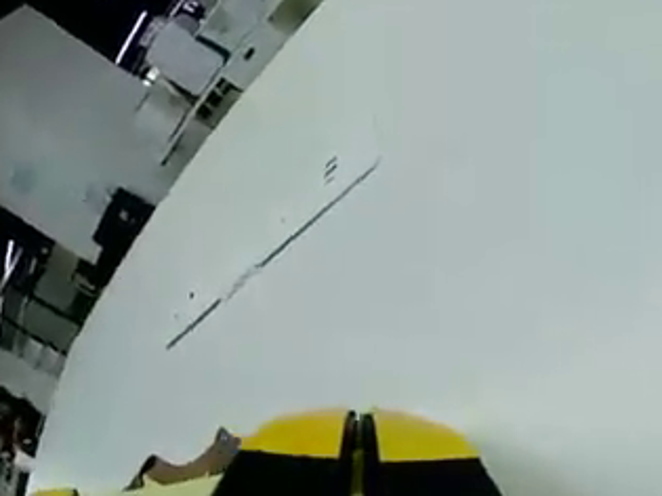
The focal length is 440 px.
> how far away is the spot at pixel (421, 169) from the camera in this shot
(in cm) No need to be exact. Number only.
21
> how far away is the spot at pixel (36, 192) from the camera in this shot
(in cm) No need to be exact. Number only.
257
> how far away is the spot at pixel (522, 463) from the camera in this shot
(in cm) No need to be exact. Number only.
10
